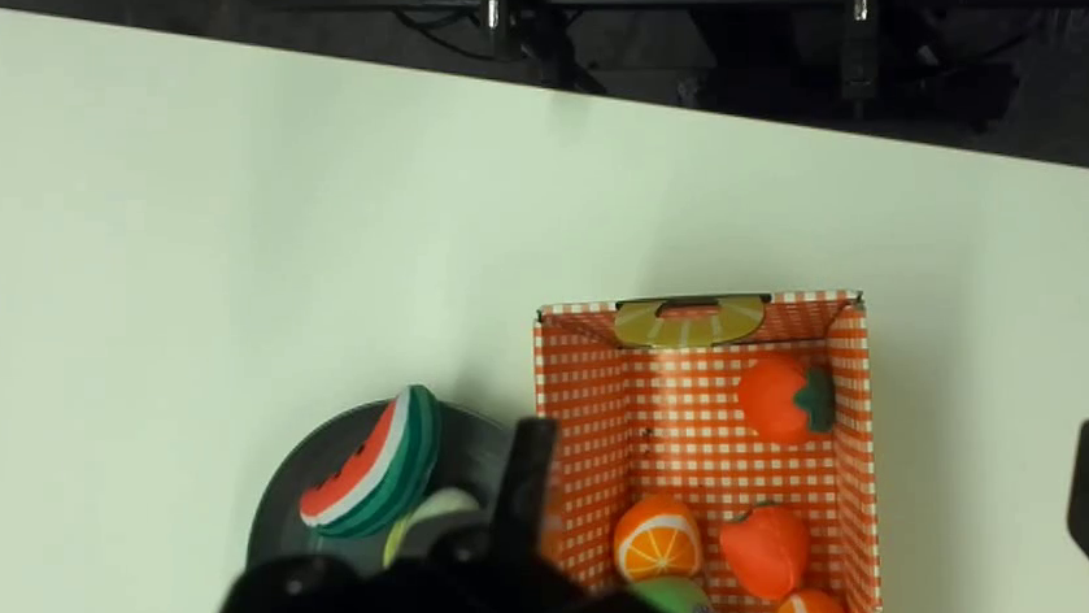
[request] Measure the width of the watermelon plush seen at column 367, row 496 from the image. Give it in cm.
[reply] 5.0
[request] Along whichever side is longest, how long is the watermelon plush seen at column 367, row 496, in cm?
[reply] 10.5
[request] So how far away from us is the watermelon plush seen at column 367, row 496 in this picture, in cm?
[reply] 58.7
